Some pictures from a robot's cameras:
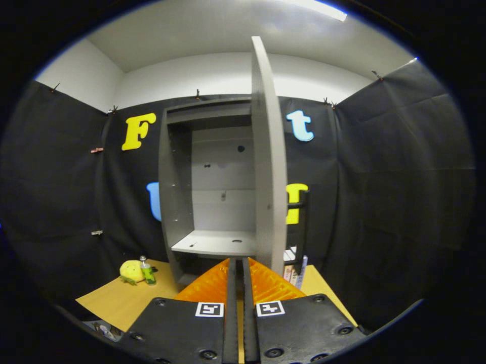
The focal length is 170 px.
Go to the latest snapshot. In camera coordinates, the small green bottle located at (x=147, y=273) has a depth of 389 millimeters.
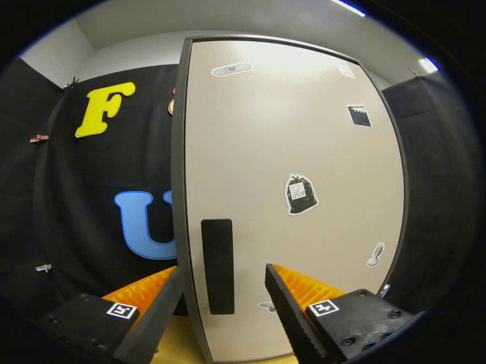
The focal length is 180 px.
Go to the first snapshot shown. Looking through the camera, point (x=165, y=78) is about 613 millimeters away.
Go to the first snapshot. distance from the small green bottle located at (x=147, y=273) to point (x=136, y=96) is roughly 901 millimeters
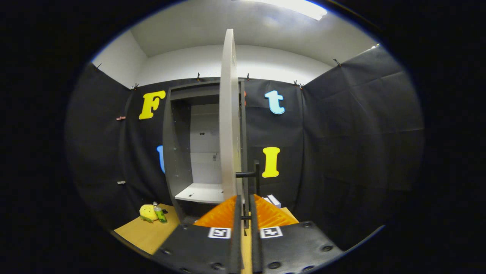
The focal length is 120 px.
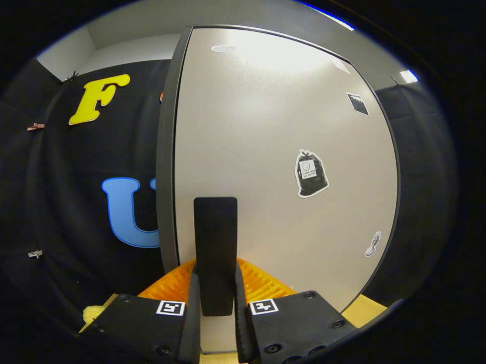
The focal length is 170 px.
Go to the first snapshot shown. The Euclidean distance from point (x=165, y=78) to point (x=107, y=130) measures 416 millimeters.
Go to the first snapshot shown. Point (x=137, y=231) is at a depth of 591 millimeters.
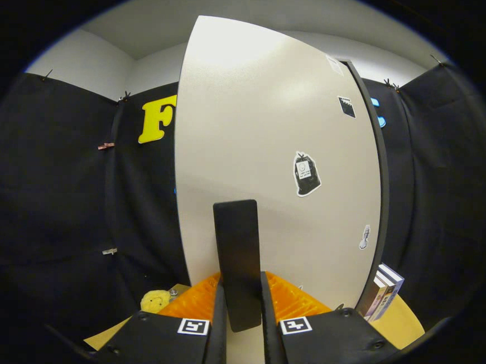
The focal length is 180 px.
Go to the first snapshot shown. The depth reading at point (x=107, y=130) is 582 millimeters.
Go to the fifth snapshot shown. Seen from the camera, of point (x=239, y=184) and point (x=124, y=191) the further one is point (x=124, y=191).
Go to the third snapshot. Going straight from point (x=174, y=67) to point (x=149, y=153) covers 617 millimeters.
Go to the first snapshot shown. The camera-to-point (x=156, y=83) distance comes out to 611 millimeters.
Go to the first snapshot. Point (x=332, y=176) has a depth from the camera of 580 millimeters.
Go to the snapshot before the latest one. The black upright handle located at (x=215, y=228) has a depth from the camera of 105 millimeters.
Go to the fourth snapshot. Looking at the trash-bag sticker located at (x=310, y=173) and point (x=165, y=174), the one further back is the trash-bag sticker located at (x=310, y=173).
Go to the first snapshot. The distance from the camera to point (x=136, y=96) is 607 millimeters.
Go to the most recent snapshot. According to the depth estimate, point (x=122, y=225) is 600 millimeters from the camera.
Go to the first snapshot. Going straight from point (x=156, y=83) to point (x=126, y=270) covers 951 millimeters.
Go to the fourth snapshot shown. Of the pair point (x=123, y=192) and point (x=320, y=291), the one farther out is point (x=123, y=192).
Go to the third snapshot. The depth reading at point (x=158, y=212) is 331 millimeters.
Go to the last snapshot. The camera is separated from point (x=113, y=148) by 627 millimeters.
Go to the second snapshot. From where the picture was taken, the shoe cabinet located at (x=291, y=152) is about 206 millimeters away.
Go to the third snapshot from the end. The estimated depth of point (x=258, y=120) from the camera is 568 millimeters.
